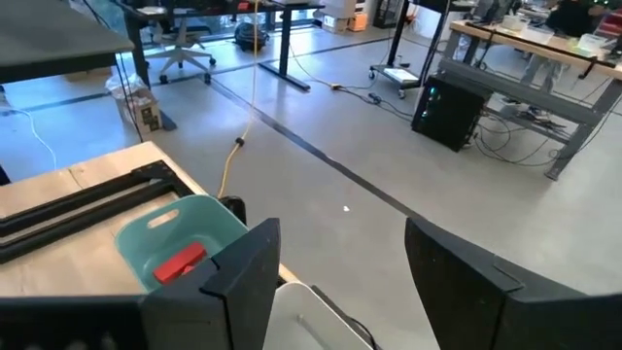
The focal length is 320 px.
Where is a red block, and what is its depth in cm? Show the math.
Location: (180, 262)
Edges: (157, 278), (203, 247)
Apparent size = √((203 - 157)² + (278 - 247)²) = 55 px
True size ≈ 7.7 cm
Distance from the camera = focal length × true size / apparent size = 320 × 7.7 / 55 = 44.8 cm
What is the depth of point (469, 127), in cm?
249.4
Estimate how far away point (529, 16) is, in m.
2.855
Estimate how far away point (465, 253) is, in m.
0.076
